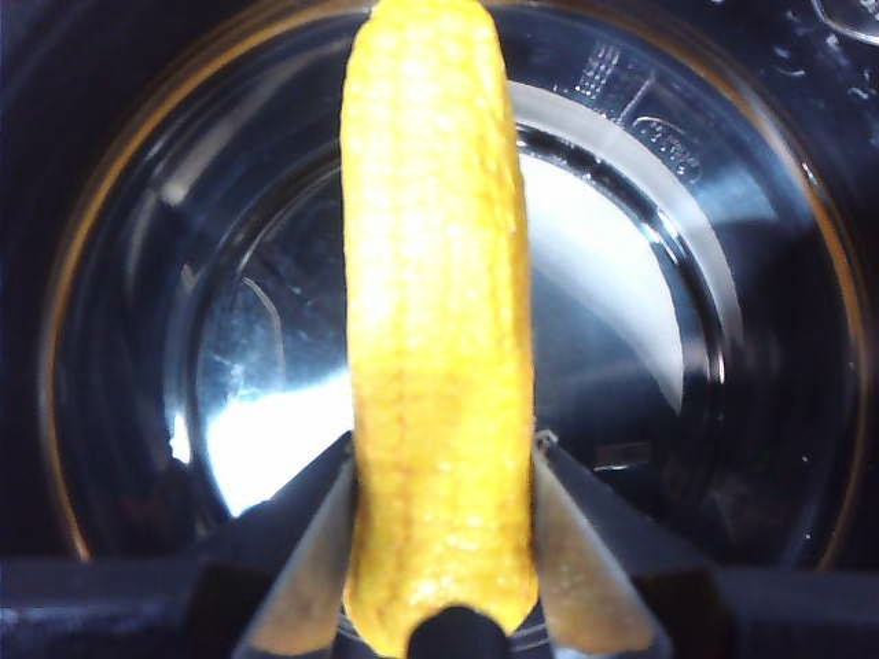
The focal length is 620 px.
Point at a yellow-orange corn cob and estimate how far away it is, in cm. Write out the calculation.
Location: (437, 316)
Edges: (346, 329), (530, 328)
Size in pixels = sqrt((530 - 346)^2 + (329 - 328)^2) = 184 px
Physical size: about 3.3 cm
Distance = focal length * physical size / size in pixels = 620 * 3.3 / 184 = 11.1 cm
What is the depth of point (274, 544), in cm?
8.5
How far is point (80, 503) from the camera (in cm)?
14.5
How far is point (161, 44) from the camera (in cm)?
12.6
